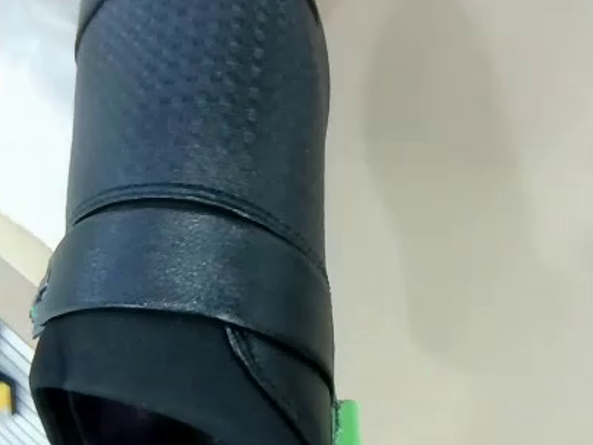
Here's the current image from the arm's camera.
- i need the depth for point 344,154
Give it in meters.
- Around 0.406 meters.
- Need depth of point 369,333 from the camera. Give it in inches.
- It's about 16.8 inches away.
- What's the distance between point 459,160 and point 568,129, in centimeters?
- Roughly 8.7 centimeters.
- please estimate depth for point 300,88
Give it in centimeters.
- Roughly 12.5 centimeters.
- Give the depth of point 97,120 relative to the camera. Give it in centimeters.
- About 11.5 centimeters.
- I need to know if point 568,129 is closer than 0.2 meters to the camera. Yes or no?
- no
